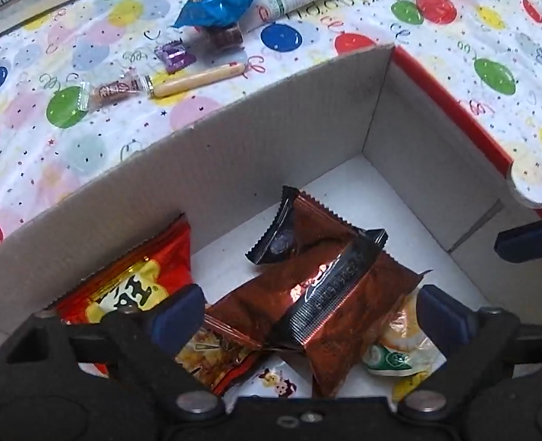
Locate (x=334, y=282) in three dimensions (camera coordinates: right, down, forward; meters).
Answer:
(0.028, 0.028, 0.171)

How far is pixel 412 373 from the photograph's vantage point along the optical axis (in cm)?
19.5

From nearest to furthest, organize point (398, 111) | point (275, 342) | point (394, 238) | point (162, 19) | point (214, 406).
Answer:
point (214, 406) → point (275, 342) → point (398, 111) → point (394, 238) → point (162, 19)

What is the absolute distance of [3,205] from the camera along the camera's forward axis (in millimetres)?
266

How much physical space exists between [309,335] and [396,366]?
0.223 feet

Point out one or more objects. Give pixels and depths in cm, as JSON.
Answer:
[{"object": "red packet", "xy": [134, 282], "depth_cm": 18.0}, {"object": "copper-brown foil snack packet", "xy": [336, 288], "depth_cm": 17.0}, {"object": "balloon-print tablecloth", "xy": [502, 2], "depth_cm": 38.3}]

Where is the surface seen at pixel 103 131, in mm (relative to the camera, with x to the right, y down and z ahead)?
(-141, -71, 294)

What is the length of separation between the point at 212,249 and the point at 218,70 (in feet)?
0.507

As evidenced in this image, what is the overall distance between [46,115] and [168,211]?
0.672 feet

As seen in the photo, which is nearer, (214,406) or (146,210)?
(214,406)

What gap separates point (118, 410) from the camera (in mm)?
55

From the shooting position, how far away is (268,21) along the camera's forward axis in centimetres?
34.4

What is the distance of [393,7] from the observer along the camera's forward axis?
0.363 metres

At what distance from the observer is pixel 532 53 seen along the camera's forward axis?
0.345 m

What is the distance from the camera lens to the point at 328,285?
0.171m

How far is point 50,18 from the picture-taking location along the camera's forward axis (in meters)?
0.367

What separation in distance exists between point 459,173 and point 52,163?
0.300m

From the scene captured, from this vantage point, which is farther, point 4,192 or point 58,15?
point 58,15
